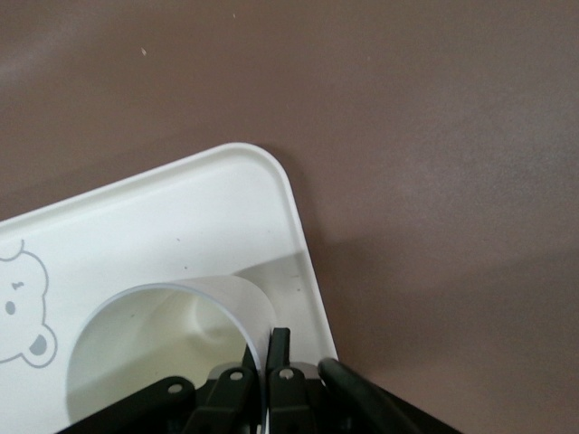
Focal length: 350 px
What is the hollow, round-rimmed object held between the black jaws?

Cup

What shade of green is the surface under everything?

Brown

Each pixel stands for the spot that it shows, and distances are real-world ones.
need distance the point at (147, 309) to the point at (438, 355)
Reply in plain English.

Approximately 15.8 centimeters.

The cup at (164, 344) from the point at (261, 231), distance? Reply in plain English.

About 8.2 centimeters.

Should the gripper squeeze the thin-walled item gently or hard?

Gently

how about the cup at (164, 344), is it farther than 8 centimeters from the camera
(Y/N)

Y.

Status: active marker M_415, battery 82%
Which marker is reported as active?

M_415

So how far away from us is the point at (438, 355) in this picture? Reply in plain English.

Around 19.4 centimeters.

